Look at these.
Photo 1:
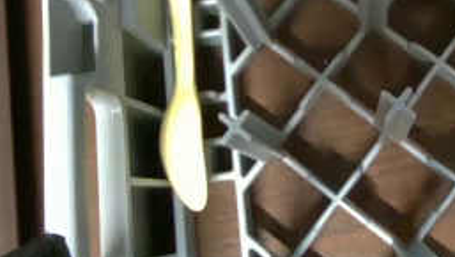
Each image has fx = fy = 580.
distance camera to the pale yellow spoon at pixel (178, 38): 26 cm
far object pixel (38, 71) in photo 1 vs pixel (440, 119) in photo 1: pixel (38, 71) in photo 1
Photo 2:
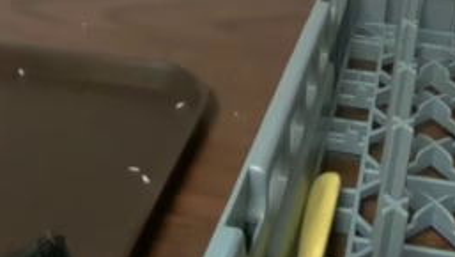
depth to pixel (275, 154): 23 cm
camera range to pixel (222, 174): 37 cm
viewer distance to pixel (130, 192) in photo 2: 36 cm
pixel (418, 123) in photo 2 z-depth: 38 cm
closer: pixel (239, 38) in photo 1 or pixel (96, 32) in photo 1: pixel (96, 32) in photo 1
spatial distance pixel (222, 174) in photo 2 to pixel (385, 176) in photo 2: 13 cm
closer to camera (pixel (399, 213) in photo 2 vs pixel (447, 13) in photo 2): pixel (399, 213) in photo 2
